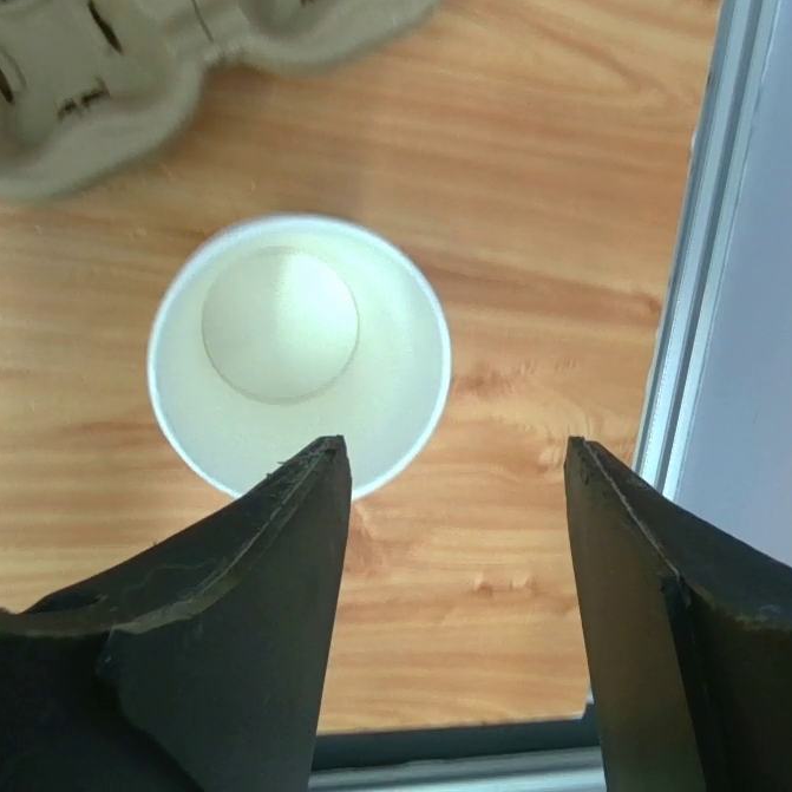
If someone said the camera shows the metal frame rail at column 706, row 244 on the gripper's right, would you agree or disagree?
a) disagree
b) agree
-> b
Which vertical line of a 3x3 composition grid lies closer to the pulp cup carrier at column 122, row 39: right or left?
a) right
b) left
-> b
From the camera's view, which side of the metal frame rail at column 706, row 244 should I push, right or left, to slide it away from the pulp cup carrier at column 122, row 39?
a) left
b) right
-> a
